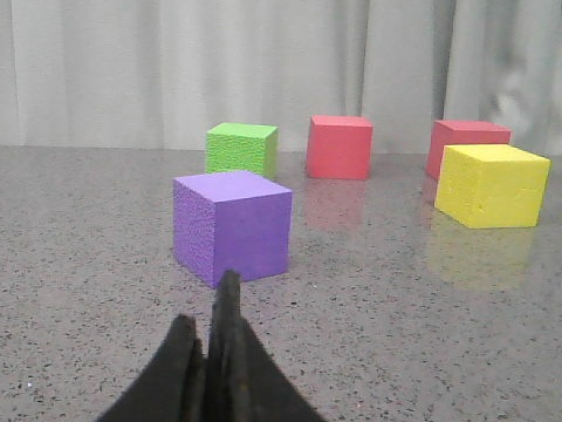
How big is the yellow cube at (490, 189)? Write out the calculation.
Physical size ≈ 7.8 cm
Opposite edges: (483, 228), (500, 145)
Size in the image = sqrt((500 - 483)^2 + (228 - 145)^2) = 85 px
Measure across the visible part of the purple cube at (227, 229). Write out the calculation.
Physical size ≈ 8.2 cm
Opposite edges: (173, 229), (289, 229)
Size in the image = 289 - 173 = 116 px
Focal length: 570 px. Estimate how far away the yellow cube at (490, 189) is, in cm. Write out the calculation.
Depth = focal length * physical size / size in the image = 570 * 7.8 / 85 = 52.3 cm
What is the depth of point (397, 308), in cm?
35.4
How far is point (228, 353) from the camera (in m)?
0.096
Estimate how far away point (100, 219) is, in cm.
49.3
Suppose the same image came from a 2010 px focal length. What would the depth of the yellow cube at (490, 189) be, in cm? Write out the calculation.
Depth = focal length * physical size / size in the image = 2010 * 7.8 / 85 = 184.4 cm
